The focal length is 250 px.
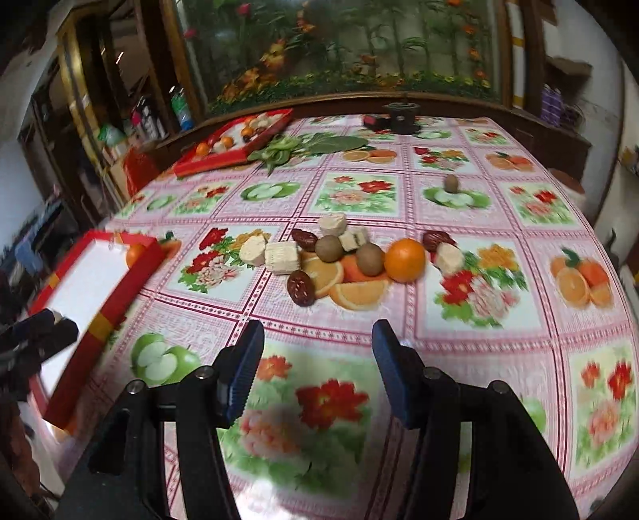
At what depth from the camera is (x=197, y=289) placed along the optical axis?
0.198m

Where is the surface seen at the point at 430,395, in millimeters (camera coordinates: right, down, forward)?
(37, 43, 65)

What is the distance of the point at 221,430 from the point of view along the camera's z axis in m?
0.113

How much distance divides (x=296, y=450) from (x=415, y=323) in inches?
4.14

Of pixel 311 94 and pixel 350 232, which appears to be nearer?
pixel 350 232

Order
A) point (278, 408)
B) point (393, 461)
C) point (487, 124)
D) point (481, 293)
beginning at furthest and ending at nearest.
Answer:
point (487, 124) > point (481, 293) > point (278, 408) > point (393, 461)

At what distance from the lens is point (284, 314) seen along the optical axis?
0.552 ft

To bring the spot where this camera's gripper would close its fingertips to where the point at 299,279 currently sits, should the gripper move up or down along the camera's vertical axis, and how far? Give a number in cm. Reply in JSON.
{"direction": "up", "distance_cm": 2.5}

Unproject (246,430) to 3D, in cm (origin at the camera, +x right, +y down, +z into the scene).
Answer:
(-4.0, 9.5, 11.3)

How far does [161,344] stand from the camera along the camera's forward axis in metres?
0.163

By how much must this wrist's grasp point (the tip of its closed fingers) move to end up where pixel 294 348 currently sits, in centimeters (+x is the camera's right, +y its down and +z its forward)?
(-1.5, 1.7, 2.0)

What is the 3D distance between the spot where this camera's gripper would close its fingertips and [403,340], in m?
0.055

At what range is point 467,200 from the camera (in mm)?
226

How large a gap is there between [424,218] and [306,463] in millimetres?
218

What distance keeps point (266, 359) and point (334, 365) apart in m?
0.043

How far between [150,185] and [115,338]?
1.336 feet

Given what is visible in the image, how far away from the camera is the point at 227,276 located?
0.669 ft

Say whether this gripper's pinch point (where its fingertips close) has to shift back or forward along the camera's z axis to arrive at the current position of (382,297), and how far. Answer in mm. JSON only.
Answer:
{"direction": "forward", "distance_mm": 36}

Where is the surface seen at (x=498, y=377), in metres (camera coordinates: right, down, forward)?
(0.109, 0.068, 0.106)

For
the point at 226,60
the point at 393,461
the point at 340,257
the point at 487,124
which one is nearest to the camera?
the point at 393,461

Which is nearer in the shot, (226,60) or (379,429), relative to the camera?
(379,429)

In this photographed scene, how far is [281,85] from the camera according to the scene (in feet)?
3.302

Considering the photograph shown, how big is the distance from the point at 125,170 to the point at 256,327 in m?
1.531

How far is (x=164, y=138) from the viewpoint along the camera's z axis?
3.930 ft

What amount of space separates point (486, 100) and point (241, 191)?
1.235m

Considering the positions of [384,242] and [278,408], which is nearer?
[278,408]

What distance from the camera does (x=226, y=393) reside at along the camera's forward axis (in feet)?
0.225
